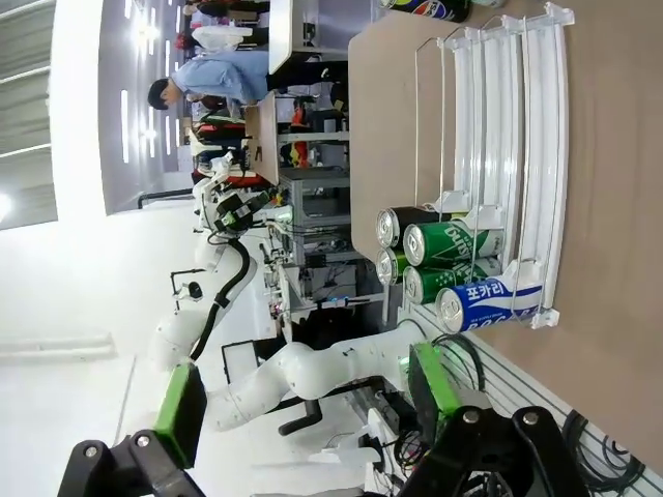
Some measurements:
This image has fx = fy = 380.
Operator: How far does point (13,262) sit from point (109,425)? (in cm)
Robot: ~217.8 cm
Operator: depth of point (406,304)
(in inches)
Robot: ~42.8 in
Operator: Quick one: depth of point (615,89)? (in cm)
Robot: ~27.9 cm
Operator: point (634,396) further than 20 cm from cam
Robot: Yes
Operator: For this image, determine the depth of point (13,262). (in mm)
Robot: ~3178 mm
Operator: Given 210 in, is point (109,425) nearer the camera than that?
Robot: Yes
